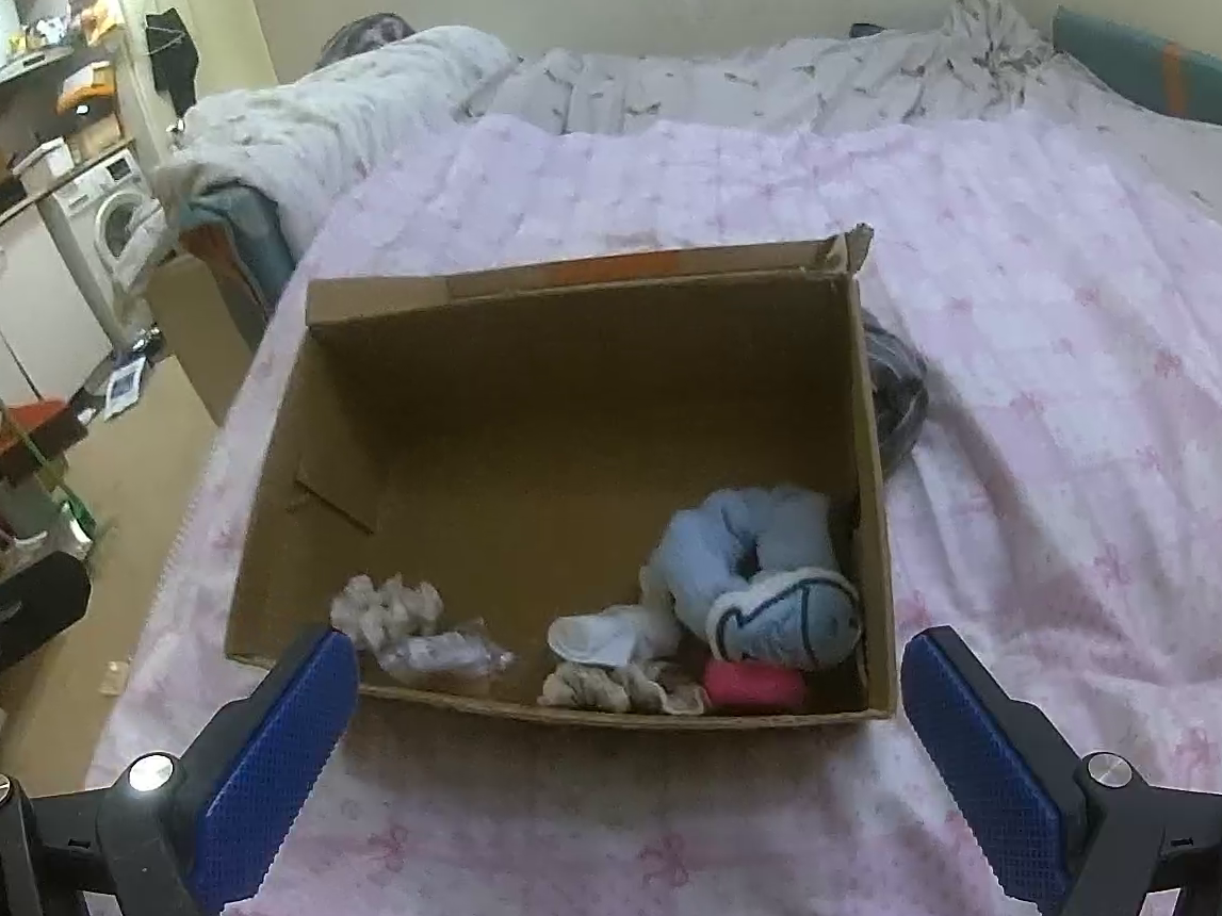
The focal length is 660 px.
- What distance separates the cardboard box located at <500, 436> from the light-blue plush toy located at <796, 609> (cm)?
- Roughly 21.5 centimeters.
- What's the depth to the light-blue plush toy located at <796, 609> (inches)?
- Roughly 9.6 inches.
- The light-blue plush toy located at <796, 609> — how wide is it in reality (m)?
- Roughly 0.073 meters.
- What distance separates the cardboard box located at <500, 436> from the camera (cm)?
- Roughly 38.9 centimeters.
